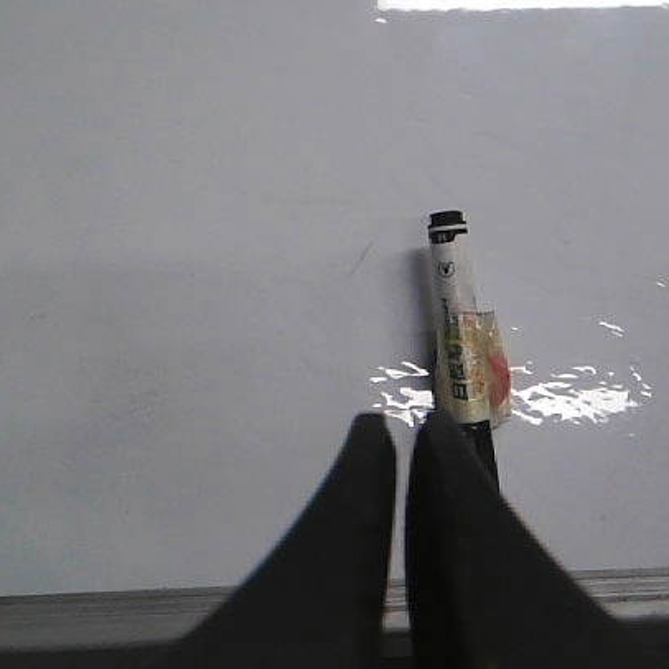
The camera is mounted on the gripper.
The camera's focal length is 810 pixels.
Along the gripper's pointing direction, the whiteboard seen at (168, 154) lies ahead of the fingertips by 0.221 m.
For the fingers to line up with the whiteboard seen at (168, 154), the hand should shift 0.092 m left.
